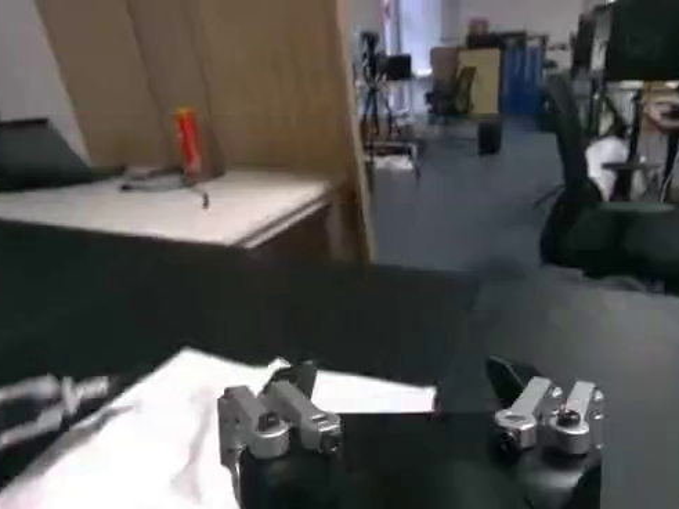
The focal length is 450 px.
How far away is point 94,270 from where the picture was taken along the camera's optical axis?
857 millimetres

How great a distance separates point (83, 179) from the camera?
5.421ft

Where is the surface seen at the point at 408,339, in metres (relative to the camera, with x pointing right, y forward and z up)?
(0.084, 0.537, -0.102)

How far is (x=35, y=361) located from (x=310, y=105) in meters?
1.18

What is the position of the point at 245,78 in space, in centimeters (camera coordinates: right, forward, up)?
(-32.5, 162.2, 61.7)

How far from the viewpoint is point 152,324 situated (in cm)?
65.0

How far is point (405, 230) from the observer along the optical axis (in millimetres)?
3289

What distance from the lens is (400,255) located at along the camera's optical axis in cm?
291.1

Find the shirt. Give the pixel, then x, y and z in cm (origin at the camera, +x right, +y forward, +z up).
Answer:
(163, 430), at (-16.1, 43.0, -16.3)

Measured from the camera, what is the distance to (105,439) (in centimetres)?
42.7

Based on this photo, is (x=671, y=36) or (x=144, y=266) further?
(x=671, y=36)

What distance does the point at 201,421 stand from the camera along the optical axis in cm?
43.6

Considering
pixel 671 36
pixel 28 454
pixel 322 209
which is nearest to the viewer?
pixel 28 454

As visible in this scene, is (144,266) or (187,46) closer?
(144,266)

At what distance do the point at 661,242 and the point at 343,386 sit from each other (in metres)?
1.52

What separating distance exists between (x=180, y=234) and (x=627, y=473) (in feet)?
3.09

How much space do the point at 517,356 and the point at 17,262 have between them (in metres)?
0.97

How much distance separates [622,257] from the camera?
4.796 ft
